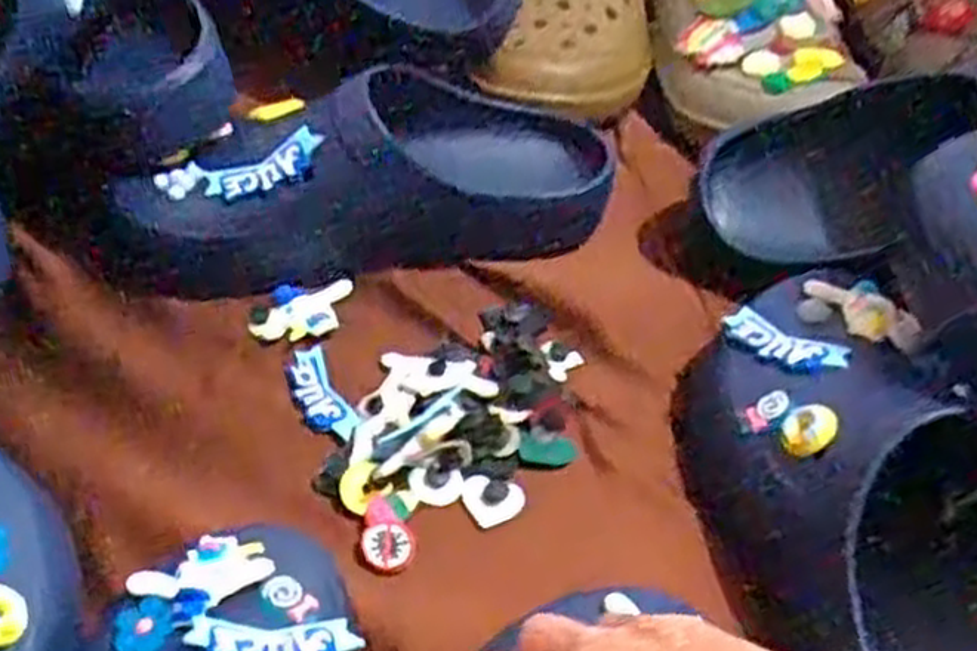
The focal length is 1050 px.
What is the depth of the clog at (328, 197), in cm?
57.4
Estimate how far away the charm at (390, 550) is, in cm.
47.9
